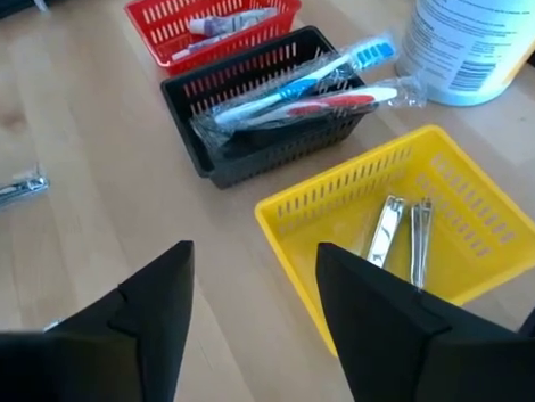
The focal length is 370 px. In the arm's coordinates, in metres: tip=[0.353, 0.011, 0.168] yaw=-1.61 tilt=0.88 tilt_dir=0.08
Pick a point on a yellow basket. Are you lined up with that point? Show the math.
Yellow basket: at (491, 244)
Going straight down, the gripper lands at: (275, 343)
Offset right in the image ≈ 0.154 m
Offset up in the image ≈ 0.058 m
Image right, in the arm's axes = (cos(yaw), sin(yaw)) = (cos(-1.61), sin(-1.61)) = (-0.039, -0.999)
Image up, in the arm's axes = (-sin(yaw), cos(yaw)) = (0.999, -0.039)
Move = offset right × image right + offset up × image up = 0.154 × (-0.039, -0.999) + 0.058 × (0.999, -0.039) = (0.052, -0.156) m
Target = tip + move = (0.353, 0.011) + (0.052, -0.156) = (0.405, -0.145) m
Distance to move = √(0.052² + (-0.156)²) = 0.164 m
Lined up (within 0.02 m)? 0.164 ≥ 0.02, so no
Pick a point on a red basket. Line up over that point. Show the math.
Red basket: at (162, 13)
Going straight down, the gripper lands at: (275, 343)
Offset right in the image ≈ -0.103 m
Offset up in the image ≈ 0.338 m
Image right, in the arm's axes = (cos(yaw), sin(yaw)) = (cos(-1.61), sin(-1.61)) = (-0.039, -0.999)
Image up, in the arm's axes = (-sin(yaw), cos(yaw)) = (0.999, -0.039)
Move = offset right × image right + offset up × image up = -0.103 × (-0.039, -0.999) + 0.338 × (0.999, -0.039) = (0.342, 0.090) m
Target = tip + move = (0.353, 0.011) + (0.342, 0.090) = (0.695, 0.101) m
Distance to move = √(0.342² + 0.090²) = 0.354 m
Lined up to begin with (within 0.02 m)? 0.354 ≥ 0.02, so no
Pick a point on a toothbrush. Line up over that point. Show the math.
Toothbrush: at (375, 52)
Going straight down, the gripper lands at: (275, 343)
Offset right in the image ≈ 0.096 m
Offset up in the image ≈ 0.212 m
Image right, in the arm's axes = (cos(yaw), sin(yaw)) = (cos(-1.61), sin(-1.61)) = (-0.039, -0.999)
Image up, in the arm's axes = (-sin(yaw), cos(yaw)) = (0.999, -0.039)
Move = offset right × image right + offset up × image up = 0.096 × (-0.039, -0.999) + 0.212 × (0.999, -0.039) = (0.208, -0.104) m
Target = tip + move = (0.353, 0.011) + (0.208, -0.104) = (0.561, -0.093) m
Distance to move = √(0.208² + (-0.104)²) = 0.233 m
Lined up to begin with (within 0.02 m)? 0.233 ≥ 0.02, so no
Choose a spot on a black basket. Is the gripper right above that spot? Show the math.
Black basket: at (220, 81)
Going straight down, the gripper lands at: (275, 343)
Offset right in the image ≈ -0.037 m
Offset up in the image ≈ 0.227 m
Image right, in the arm's axes = (cos(yaw), sin(yaw)) = (cos(-1.61), sin(-1.61)) = (-0.039, -0.999)
Image up, in the arm's axes = (-sin(yaw), cos(yaw)) = (0.999, -0.039)
Move = offset right × image right + offset up × image up = -0.037 × (-0.039, -0.999) + 0.227 × (0.999, -0.039) = (0.228, 0.028) m
Target = tip + move = (0.353, 0.011) + (0.228, 0.028) = (0.581, 0.039) m
Distance to move = √(0.228² + 0.028²) = 0.230 m
Lined up (within 0.02 m)? 0.230 ≥ 0.02, so no
